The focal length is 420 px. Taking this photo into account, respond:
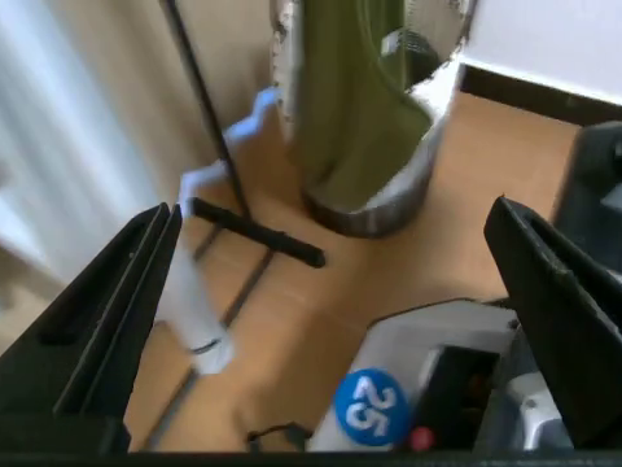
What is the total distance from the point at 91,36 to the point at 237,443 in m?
0.782

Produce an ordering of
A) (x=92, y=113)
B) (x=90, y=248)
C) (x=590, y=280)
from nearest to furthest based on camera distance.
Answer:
(x=590, y=280) → (x=92, y=113) → (x=90, y=248)

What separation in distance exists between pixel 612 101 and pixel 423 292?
0.744 metres

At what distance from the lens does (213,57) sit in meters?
1.001

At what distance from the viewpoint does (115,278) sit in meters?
0.119

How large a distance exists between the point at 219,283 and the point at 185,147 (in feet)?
1.157

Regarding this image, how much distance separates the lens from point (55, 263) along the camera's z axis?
0.515 metres

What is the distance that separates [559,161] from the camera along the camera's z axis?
1113 mm

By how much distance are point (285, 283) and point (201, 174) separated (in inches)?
15.44

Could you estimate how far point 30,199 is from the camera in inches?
15.41

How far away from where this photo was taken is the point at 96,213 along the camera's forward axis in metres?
0.370

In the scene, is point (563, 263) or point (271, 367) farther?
point (271, 367)

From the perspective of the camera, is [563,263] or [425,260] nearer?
[563,263]

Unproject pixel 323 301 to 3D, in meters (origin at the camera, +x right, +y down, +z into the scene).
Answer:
(0.026, 0.148, 0.940)

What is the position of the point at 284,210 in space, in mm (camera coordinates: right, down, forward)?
(-68, -58, 1078)

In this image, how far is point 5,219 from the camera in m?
0.468

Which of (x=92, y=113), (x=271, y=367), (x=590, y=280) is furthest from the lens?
(x=271, y=367)

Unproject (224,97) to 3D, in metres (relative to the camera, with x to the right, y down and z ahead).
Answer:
(-0.223, -0.350, 1.094)

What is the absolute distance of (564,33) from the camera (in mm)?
1073

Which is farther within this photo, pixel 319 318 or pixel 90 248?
pixel 319 318

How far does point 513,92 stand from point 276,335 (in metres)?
0.965

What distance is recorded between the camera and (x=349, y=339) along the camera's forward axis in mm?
893

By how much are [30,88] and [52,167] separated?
92mm
